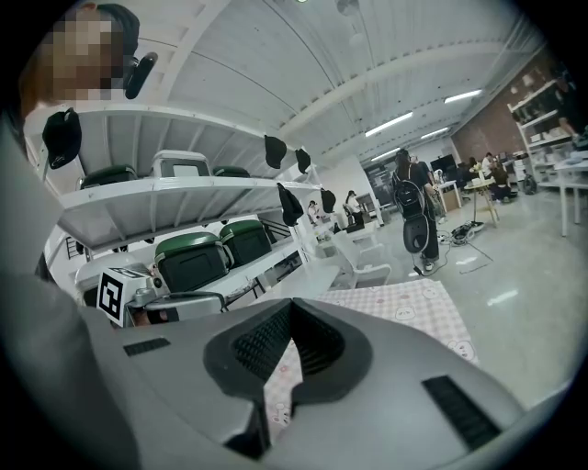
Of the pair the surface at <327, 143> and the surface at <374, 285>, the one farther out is the surface at <327, 143>.
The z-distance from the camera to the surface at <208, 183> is 50 centimeters.
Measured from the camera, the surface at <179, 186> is 41 centimeters away.
